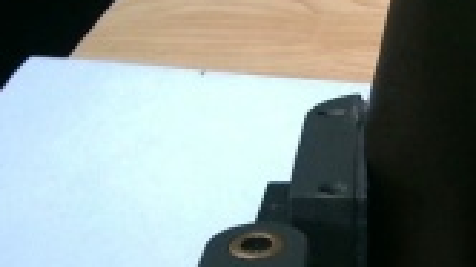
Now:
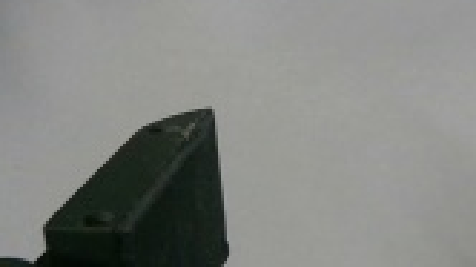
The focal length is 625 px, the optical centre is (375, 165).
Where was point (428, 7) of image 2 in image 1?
out of view
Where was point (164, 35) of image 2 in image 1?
out of view
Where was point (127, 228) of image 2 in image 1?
on the gripper
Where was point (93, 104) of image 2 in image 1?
out of view
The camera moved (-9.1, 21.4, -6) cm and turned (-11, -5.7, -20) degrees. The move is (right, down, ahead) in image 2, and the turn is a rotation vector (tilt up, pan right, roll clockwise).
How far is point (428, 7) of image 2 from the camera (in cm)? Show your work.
Same point in image 1: out of view, so can't triangulate
Estimated depth ≈ 22.4 cm
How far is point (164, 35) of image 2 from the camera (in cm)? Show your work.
Same point in image 1: out of view, so can't triangulate
Estimated depth ≈ 26.1 cm
